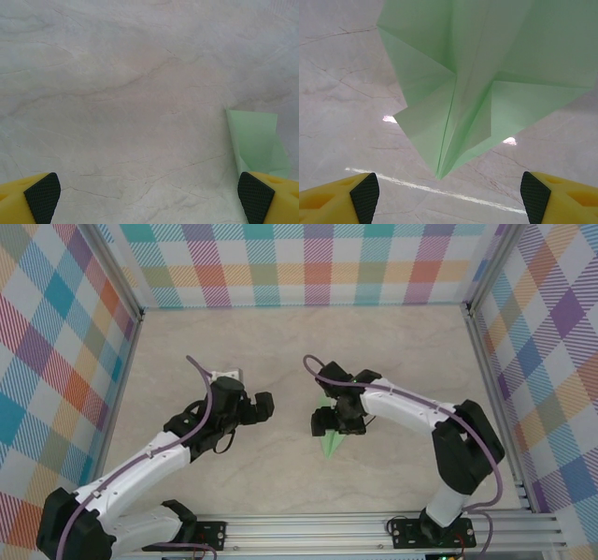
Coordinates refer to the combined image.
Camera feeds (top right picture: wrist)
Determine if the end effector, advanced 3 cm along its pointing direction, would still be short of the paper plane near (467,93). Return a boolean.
True
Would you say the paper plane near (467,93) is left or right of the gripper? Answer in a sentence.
For alignment with the paper plane near (467,93), the direction of travel is right.
